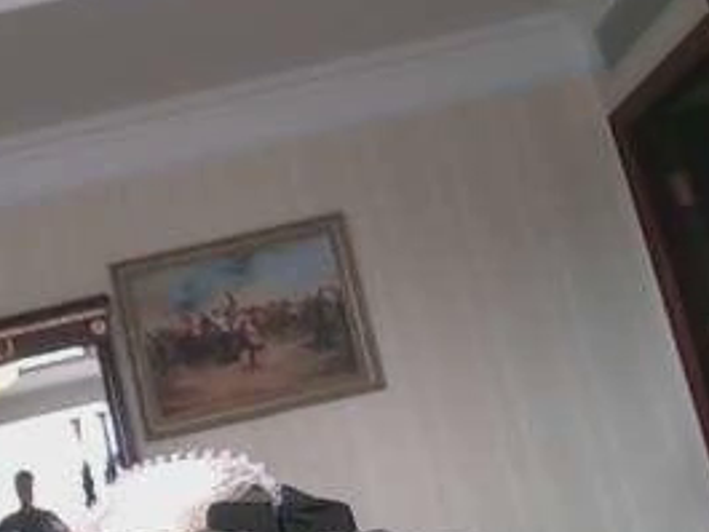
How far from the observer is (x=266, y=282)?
138.01 inches

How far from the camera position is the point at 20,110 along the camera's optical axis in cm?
326.3

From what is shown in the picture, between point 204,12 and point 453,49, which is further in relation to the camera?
point 453,49

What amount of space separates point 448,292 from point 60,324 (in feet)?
4.233

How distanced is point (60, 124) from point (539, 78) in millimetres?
1646

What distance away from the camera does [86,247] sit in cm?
348.4

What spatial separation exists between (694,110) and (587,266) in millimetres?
592

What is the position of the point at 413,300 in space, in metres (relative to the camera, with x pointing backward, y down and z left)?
(-3.539, 0.116, -0.185)

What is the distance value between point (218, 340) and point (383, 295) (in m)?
0.572

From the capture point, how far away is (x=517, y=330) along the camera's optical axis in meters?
3.547

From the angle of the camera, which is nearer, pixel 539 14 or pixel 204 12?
pixel 204 12

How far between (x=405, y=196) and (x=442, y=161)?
17.7cm

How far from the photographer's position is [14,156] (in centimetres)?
352.4

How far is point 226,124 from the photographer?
3.600 m

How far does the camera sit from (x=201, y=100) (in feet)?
11.741

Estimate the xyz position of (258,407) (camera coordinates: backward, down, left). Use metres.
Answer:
(-3.430, 0.466, 0.322)

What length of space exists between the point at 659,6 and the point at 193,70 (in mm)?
1410

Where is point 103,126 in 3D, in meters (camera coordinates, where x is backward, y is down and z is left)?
(-3.548, -0.481, 0.870)

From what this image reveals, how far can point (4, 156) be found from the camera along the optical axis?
352.0cm

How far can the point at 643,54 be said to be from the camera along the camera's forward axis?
10.925 feet
